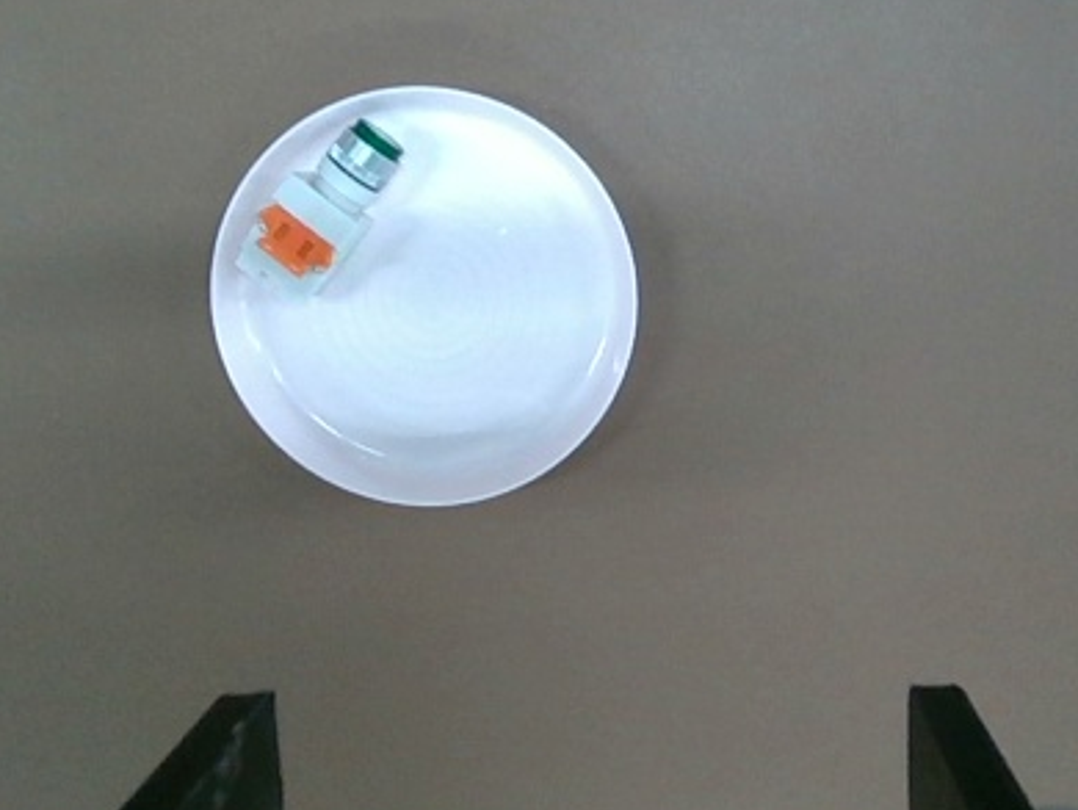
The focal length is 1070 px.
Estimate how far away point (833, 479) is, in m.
0.503
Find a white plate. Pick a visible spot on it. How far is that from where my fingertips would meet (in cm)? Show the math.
Where the fingertips would meet: at (593, 709), depth ≈ 16.4 cm
White plate: at (457, 358), depth ≈ 48.0 cm
Ahead = object depth − fingertip depth = 48.0 − 16.4 = 31.6 cm
Right of the fingertips ≈ -8.2 cm
Down from the fingertips ≈ -4.3 cm
Total distance = √(ahead² + right² + down²) = √(31.6² + (-8.2)² + (-4.3)²) = 32.9 cm
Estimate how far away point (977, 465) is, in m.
0.505
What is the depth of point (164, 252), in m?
0.469
